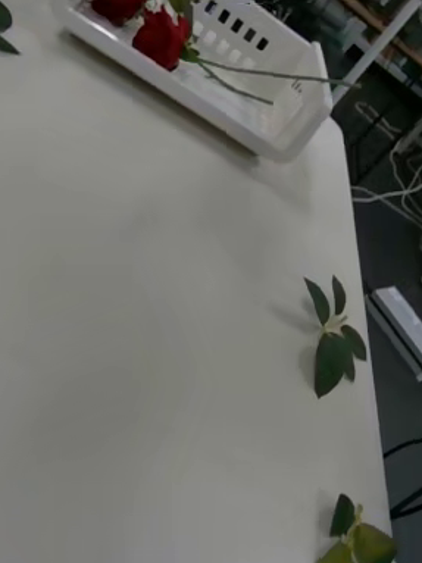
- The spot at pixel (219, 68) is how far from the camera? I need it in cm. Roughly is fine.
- 91 cm
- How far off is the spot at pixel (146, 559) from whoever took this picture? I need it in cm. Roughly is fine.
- 34 cm
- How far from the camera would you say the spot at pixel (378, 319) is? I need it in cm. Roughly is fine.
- 230 cm
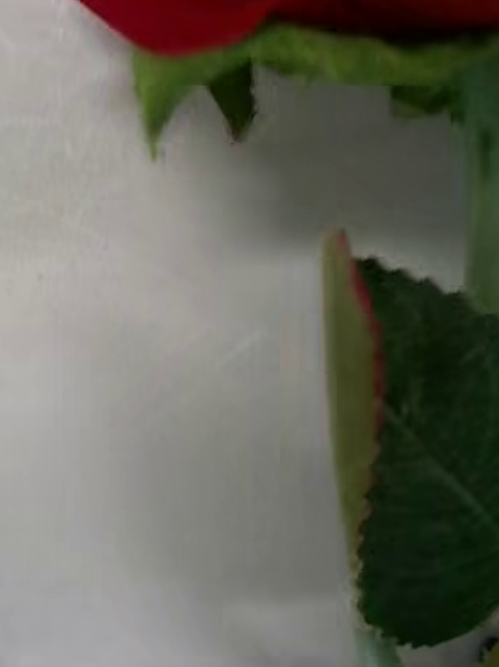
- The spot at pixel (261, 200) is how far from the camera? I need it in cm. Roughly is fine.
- 9 cm
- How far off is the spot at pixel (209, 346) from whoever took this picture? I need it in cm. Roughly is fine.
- 10 cm
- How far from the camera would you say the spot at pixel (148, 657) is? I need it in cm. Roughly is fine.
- 11 cm
